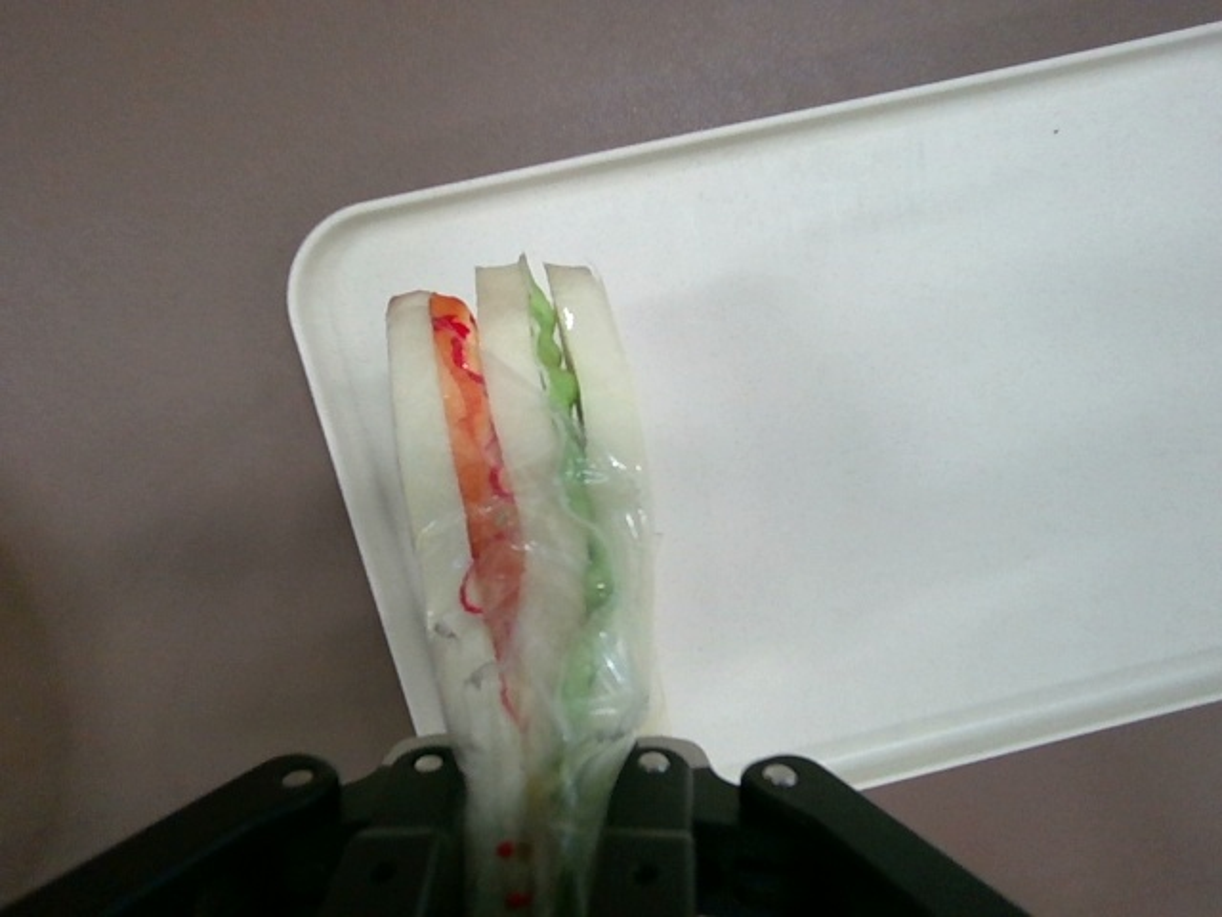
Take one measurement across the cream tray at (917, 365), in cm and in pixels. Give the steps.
Actual size ≈ 27.3 cm
Opposite edges: (745, 124), (884, 783)
Apparent size = √((884 - 745)² + (783 - 124)²) = 673 px
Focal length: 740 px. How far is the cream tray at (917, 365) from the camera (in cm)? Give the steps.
Depth = focal length × actual size / apparent size = 740 × 27.3 / 673 = 30.0 cm
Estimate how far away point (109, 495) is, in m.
0.274
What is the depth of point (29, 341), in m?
0.261
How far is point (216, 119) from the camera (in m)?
0.251
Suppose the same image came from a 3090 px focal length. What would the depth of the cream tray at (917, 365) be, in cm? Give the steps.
Depth = focal length × actual size / apparent size = 3090 × 27.3 / 673 = 125.3 cm
